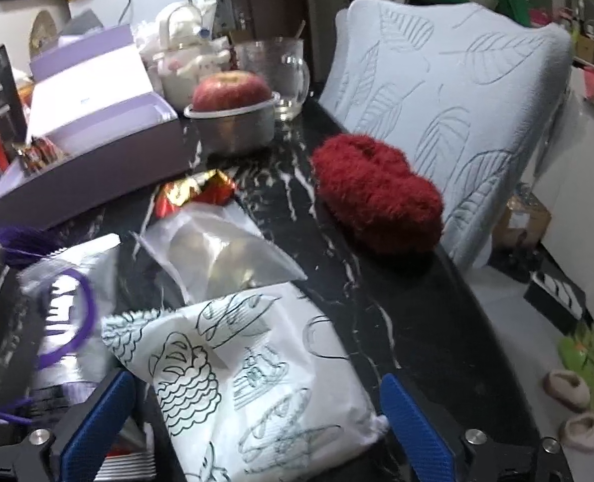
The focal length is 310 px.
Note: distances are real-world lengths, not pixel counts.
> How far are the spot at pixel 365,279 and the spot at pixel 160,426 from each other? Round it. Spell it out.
Thirteen centimetres
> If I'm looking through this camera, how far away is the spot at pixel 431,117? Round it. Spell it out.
Thirty-five centimetres
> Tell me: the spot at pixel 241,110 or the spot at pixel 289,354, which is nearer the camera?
The spot at pixel 289,354
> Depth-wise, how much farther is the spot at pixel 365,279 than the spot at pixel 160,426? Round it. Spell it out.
Seven centimetres
